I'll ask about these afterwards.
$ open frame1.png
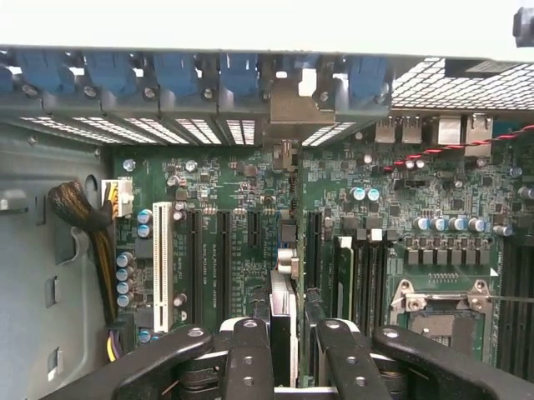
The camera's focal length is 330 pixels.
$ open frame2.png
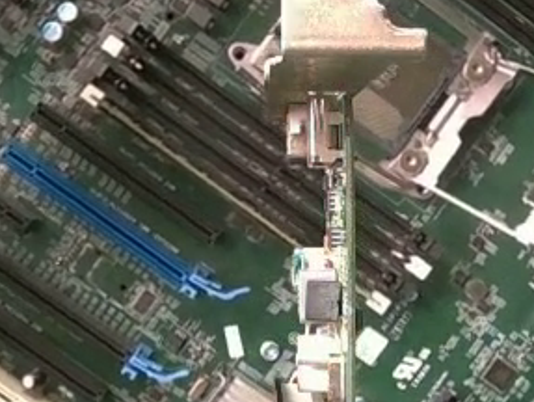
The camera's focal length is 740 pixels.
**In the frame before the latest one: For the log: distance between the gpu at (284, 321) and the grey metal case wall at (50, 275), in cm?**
12.5 cm

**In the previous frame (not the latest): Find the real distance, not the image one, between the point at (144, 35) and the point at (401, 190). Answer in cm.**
20.1 cm

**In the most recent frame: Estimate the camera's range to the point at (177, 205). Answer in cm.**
29.9 cm

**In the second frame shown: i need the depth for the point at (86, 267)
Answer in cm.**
30.4 cm

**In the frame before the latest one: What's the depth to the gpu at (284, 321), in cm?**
12.1 cm

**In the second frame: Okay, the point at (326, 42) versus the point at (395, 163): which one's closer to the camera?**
the point at (326, 42)

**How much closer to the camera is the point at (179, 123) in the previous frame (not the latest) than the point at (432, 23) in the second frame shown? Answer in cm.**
16.9 cm

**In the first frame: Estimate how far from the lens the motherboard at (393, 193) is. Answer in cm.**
23.0 cm

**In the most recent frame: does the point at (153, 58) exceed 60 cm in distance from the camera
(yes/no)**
no

